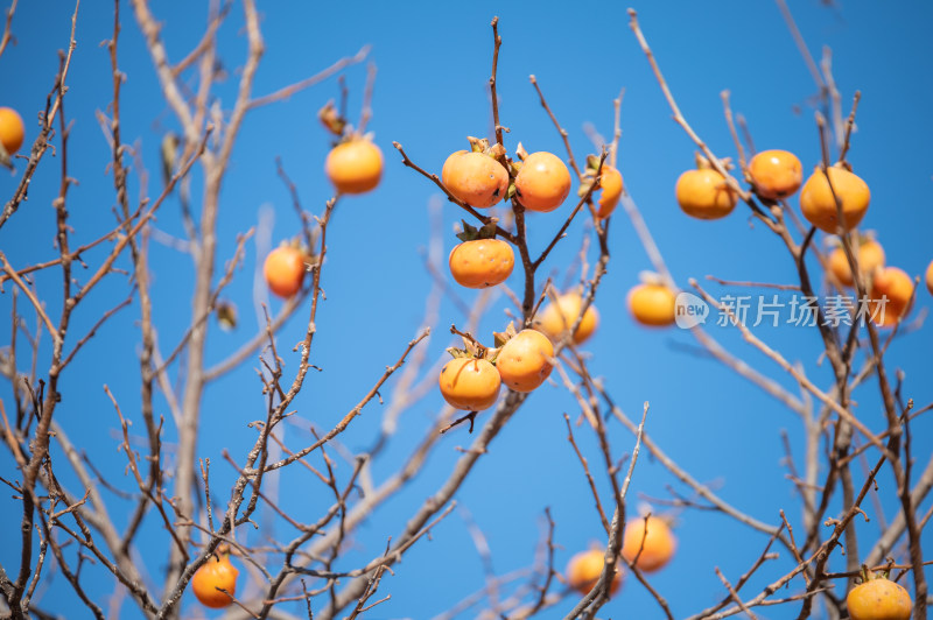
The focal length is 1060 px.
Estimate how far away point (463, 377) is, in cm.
88.0
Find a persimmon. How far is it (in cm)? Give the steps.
Pixel: (827, 198)
Opposite edges: (800, 201), (870, 196)
Size in pixels = √((870 - 800)² + (201 - 196)²) = 70 px
Physical size ≈ 6.3 cm
Depth = focal length · physical size / size in pixels = 1060 · 6.3 / 70 = 95.4 cm
